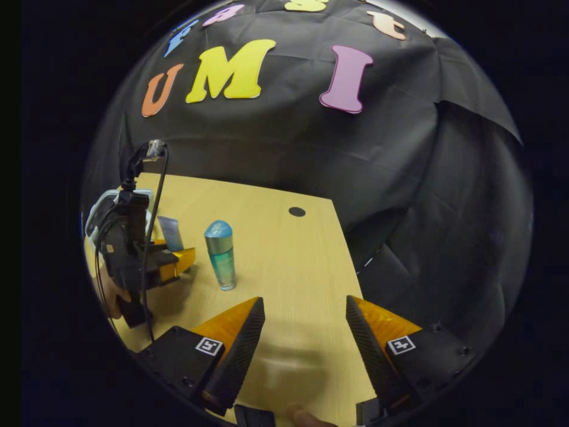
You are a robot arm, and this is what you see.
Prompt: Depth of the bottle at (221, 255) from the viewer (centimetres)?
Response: 24.4 cm.

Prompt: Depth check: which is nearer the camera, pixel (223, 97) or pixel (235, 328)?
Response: Pixel (235, 328).

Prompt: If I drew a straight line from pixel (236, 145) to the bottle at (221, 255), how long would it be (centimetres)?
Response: 56.1 cm.

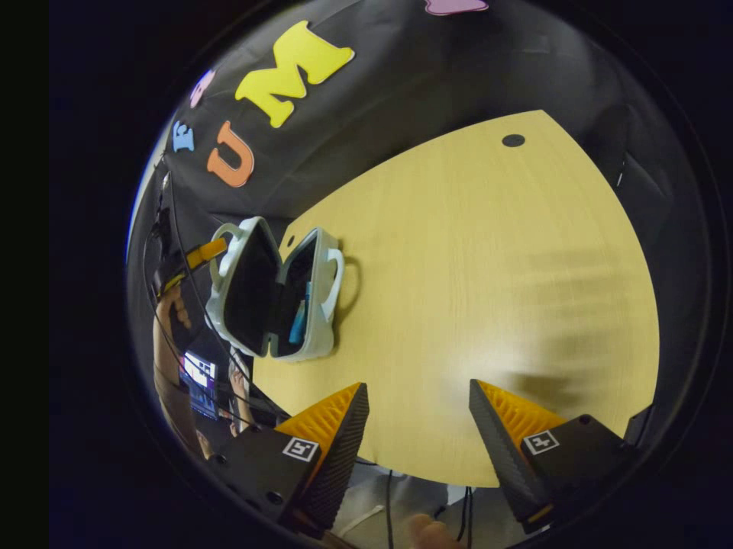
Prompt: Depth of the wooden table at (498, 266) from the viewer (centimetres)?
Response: 30.2 cm.

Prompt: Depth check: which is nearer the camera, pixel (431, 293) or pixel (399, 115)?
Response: Pixel (431, 293).

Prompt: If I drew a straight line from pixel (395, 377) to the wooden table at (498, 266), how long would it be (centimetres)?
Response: 24.9 cm.

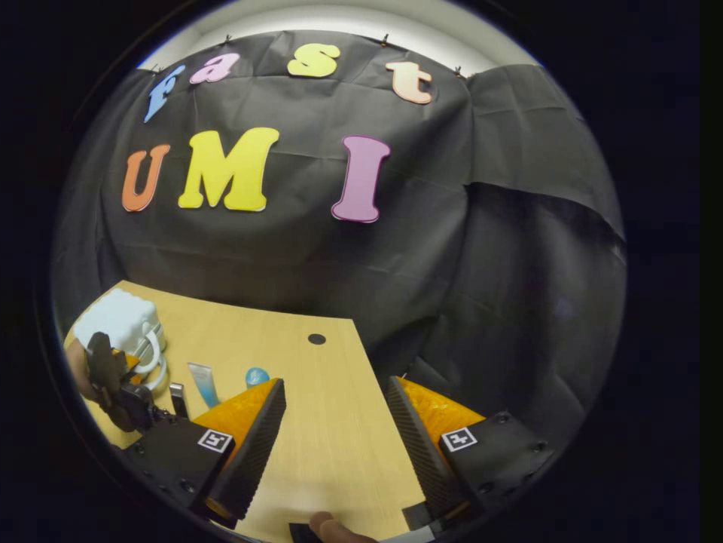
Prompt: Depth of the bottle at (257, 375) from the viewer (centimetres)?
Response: 29.1 cm.

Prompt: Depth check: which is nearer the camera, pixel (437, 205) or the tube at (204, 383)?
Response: The tube at (204, 383).

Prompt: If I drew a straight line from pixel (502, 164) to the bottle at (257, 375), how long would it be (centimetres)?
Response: 105.4 cm.

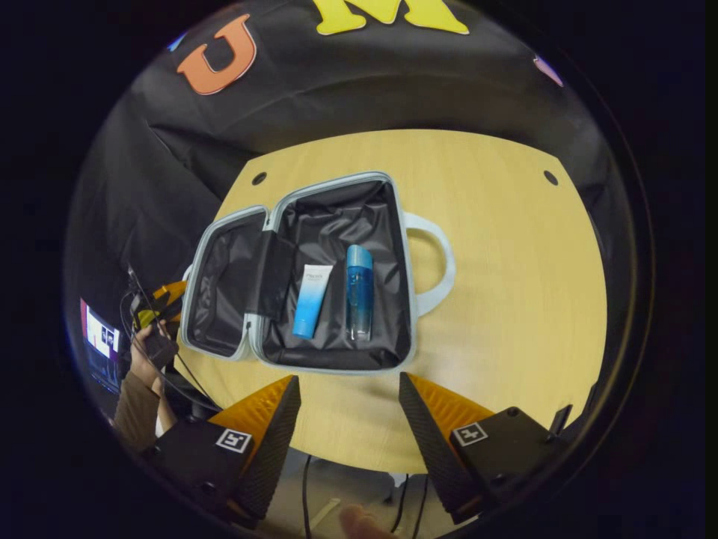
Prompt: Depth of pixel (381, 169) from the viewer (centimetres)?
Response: 47.5 cm.

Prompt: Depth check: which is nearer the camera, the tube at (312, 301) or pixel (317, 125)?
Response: The tube at (312, 301).

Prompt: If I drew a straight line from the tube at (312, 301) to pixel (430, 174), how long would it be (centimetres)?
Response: 36.5 cm.

